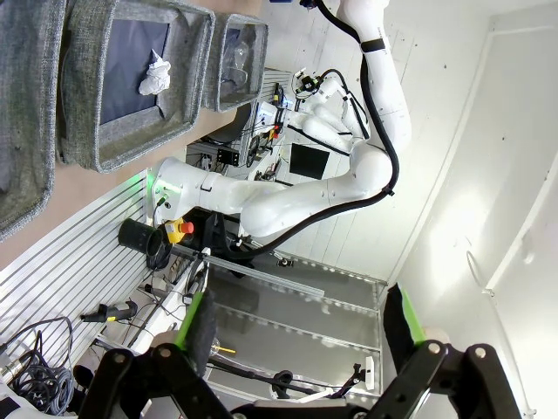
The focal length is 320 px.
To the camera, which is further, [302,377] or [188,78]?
[302,377]

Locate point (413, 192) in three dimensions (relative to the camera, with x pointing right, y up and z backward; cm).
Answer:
(156.1, 26.3, -354.8)

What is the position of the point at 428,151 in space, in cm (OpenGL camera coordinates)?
(165.4, 71.6, -328.4)

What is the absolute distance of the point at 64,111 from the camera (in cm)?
29.0

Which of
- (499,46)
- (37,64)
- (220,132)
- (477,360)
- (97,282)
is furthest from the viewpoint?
(499,46)

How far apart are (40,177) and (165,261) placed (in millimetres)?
879

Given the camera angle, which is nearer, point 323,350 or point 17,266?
point 17,266

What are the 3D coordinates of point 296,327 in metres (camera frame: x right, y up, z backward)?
(0.139, -1.173, -3.144)

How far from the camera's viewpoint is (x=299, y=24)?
116.13 inches

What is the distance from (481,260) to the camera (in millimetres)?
2137

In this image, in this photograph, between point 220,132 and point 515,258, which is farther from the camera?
point 515,258

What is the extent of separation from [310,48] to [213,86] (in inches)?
114.60

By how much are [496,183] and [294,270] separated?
2658 millimetres

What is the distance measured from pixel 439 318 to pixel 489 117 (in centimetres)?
194.9

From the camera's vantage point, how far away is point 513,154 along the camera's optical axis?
1.985 meters

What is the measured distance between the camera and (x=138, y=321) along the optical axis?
0.924 meters

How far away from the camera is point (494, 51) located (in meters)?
2.410

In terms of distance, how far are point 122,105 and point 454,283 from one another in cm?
282.0

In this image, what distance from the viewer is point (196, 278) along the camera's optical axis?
4.073 feet

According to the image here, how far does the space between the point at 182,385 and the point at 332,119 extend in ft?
6.759

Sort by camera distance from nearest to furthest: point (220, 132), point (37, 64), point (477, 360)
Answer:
point (477, 360), point (37, 64), point (220, 132)

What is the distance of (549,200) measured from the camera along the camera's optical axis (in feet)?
4.780

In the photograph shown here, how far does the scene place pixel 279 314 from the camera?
3.264m
